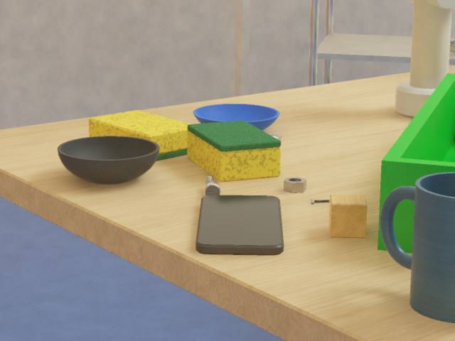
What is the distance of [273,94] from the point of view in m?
1.621

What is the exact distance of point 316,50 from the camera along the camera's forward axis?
2924 millimetres

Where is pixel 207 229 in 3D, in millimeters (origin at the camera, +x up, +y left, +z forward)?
(-49, 16, 1042)

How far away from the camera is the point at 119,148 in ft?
4.129

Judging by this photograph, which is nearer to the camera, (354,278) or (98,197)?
(354,278)

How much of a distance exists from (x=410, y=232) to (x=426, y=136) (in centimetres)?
17.1

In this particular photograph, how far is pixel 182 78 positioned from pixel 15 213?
0.821m

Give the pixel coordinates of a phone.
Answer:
(239, 225)

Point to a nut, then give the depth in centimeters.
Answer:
(294, 185), 117.6 centimeters

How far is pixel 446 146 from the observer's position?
130.8cm

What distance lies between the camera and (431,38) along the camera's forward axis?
147.4 cm

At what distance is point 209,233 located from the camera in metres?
1.031

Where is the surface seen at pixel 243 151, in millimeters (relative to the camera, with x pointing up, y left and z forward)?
(18, -15, 1212)

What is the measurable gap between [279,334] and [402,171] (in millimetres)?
177

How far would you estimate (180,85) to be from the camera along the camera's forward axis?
4313 mm

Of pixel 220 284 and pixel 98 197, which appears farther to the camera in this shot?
pixel 98 197

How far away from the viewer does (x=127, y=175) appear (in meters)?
1.185

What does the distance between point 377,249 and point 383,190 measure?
0.164 ft

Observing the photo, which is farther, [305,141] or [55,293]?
[55,293]
